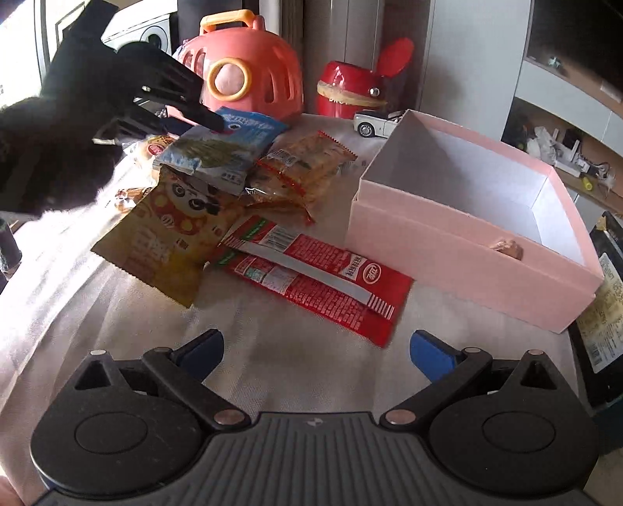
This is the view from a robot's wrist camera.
Of the white tablecloth located at (78, 311) and the grey wall located at (467, 58), the one in front from the camera's view is the white tablecloth.
The direct distance between the grey wall located at (467, 58) and the spot at pixel (511, 189) works out to 110.4 cm.
The camera depth at the spot at pixel (451, 232) is 16.6 cm.
The actual distance between the white tablecloth located at (78, 311) and the spot at pixel (320, 16) is close to 127.4 cm.
In camera coordinates, the spot at pixel (187, 464) has a depth of 4.0 cm.
The vector from the spot at pixel (287, 274) to the spot at pixel (295, 329) has a length of 3.9 cm.
The spot at pixel (295, 329) has a depth from the camera of 17.5 cm.
